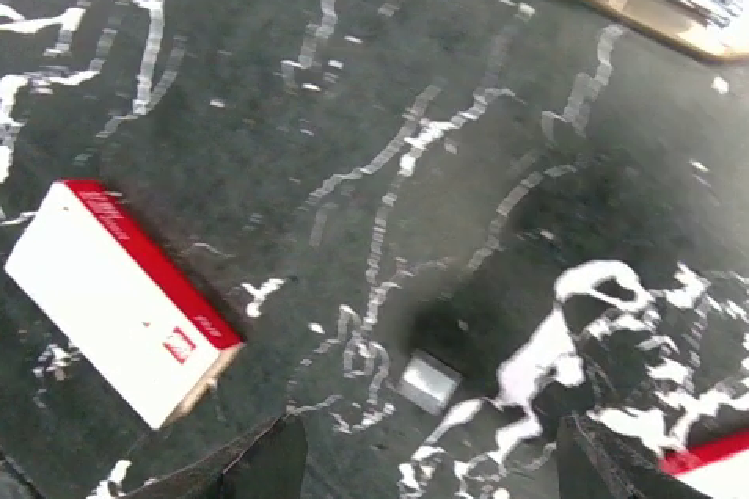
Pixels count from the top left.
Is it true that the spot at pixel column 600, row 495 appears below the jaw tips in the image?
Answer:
yes
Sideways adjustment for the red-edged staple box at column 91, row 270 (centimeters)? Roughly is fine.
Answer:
left: 10 centimeters
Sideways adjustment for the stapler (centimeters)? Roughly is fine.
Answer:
right: 6 centimeters
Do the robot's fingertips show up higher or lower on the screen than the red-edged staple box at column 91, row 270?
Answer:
lower
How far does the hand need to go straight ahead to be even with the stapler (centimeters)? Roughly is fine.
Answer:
6 centimeters
